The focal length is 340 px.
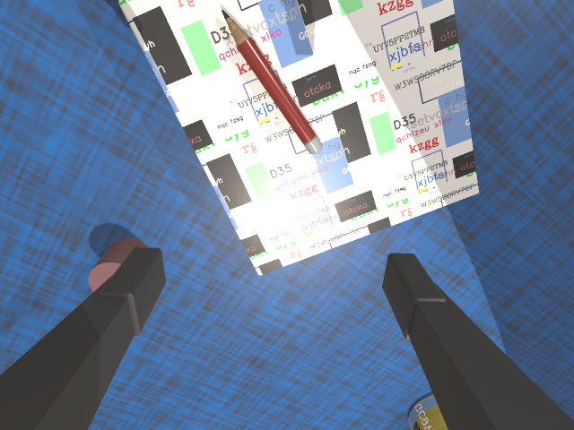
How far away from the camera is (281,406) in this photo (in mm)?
341

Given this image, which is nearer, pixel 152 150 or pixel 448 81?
pixel 448 81

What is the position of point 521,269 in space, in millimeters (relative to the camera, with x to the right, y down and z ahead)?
(205, 47, 296)

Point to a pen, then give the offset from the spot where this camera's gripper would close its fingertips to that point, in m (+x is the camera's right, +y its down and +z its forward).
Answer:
(273, 86), offset (-0.003, -0.085, 0.079)

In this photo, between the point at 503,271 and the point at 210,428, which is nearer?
the point at 503,271

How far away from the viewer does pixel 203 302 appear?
0.279m

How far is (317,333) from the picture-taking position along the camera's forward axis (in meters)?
0.305

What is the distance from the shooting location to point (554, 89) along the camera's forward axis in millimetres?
232

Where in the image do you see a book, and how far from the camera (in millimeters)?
(347,94), 194 millimeters

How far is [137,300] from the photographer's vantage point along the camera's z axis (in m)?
0.081

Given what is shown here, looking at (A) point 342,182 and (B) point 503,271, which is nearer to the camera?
(A) point 342,182

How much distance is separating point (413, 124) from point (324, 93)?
59 millimetres

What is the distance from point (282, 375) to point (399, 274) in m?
0.272

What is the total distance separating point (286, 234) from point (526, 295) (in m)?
0.241

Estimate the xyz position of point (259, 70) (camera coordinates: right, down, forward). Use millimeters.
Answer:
(-14, -75, 176)

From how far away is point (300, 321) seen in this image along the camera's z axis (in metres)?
0.297

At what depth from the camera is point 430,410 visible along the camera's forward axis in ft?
1.113

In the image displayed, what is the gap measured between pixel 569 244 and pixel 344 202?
0.216 m

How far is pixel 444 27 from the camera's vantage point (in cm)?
18.4
